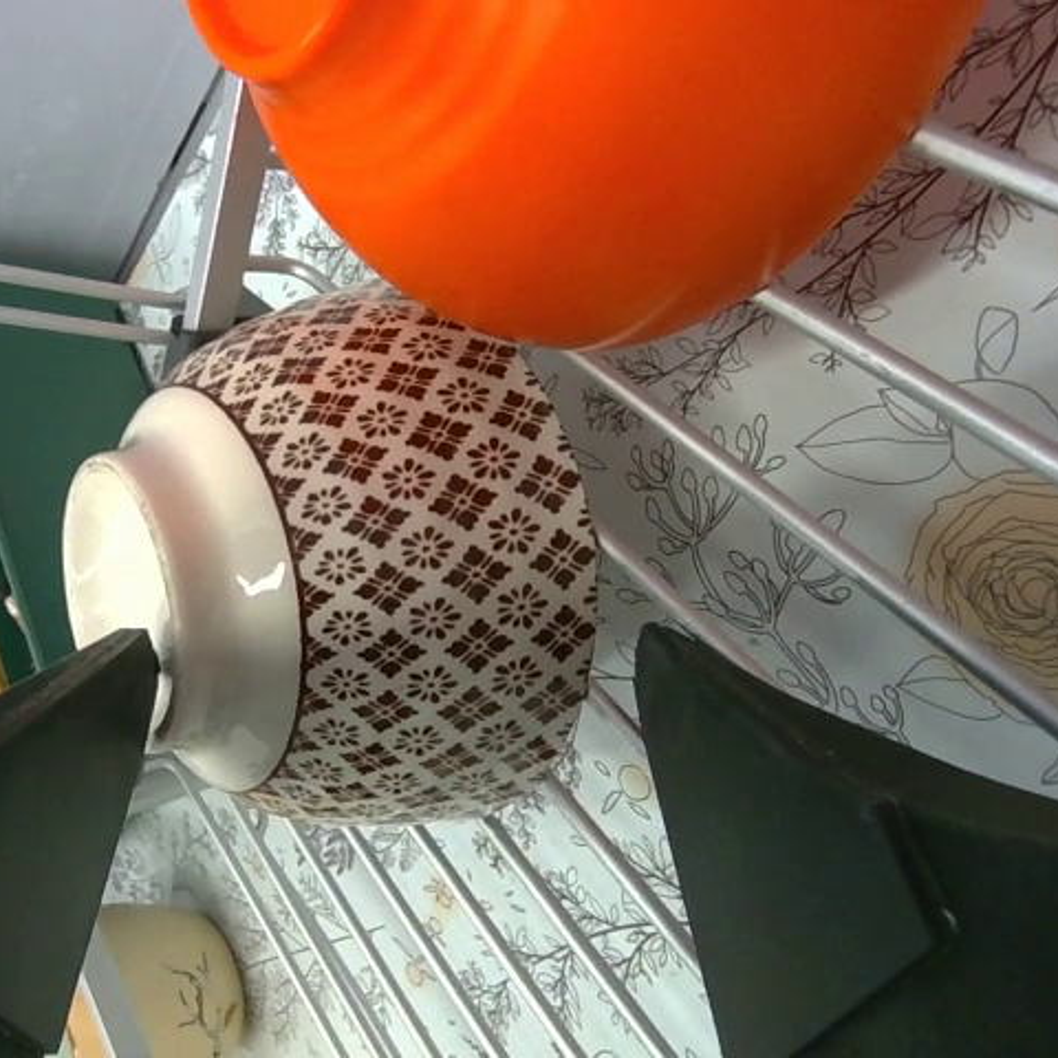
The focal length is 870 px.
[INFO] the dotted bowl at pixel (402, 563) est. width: 10 centimetres
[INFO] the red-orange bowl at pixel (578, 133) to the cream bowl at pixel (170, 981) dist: 38 centimetres
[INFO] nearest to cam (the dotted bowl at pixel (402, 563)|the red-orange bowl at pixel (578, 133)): the red-orange bowl
